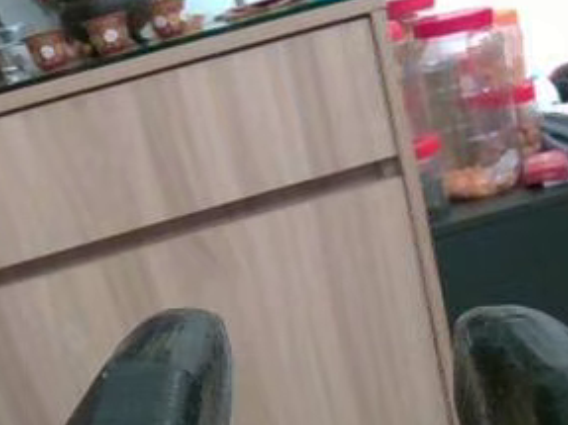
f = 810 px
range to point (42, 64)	33.0 in.
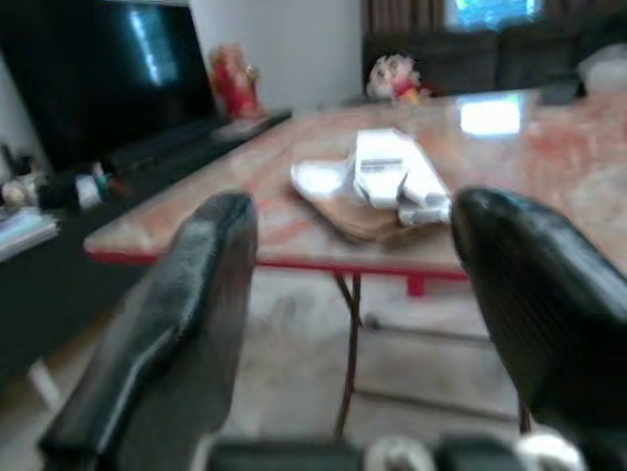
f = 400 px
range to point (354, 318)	35.9 in.
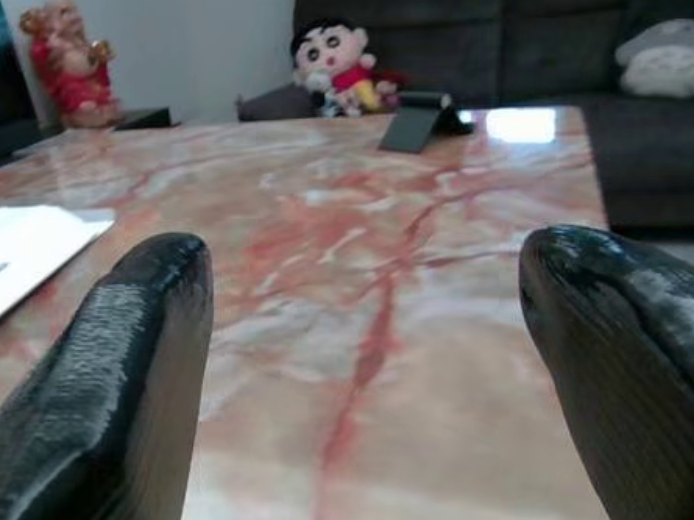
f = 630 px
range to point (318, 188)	25.8 in.
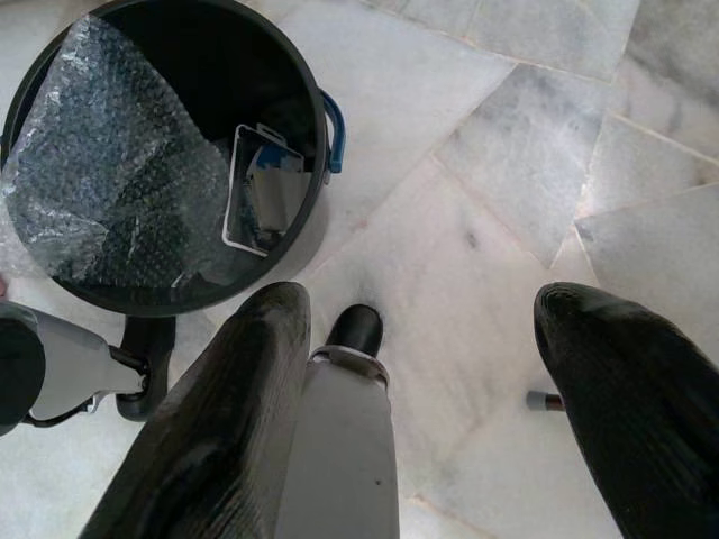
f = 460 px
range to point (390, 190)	25.1 in.
